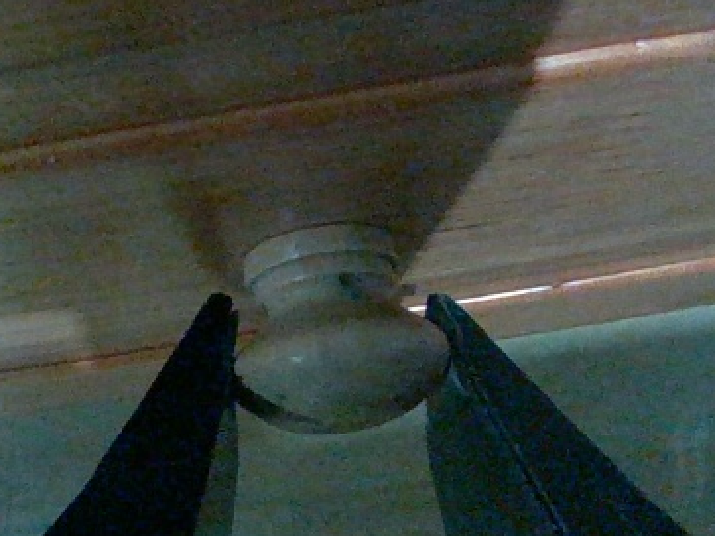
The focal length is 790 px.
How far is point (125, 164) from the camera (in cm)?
7.6
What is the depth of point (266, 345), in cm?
8.2
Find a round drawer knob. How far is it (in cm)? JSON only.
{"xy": [339, 363], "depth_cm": 8.2}
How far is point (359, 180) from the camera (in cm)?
8.5
